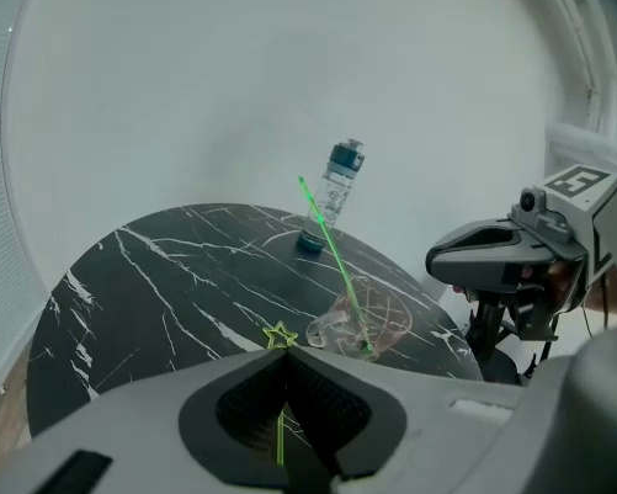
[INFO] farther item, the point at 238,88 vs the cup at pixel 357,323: The point at 238,88.
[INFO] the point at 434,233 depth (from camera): 37.8 in.
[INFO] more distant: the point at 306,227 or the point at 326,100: The point at 326,100.
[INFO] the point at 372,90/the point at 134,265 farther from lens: The point at 372,90.
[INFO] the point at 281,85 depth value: 20.0 in.
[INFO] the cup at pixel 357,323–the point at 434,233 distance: 40.4 in.
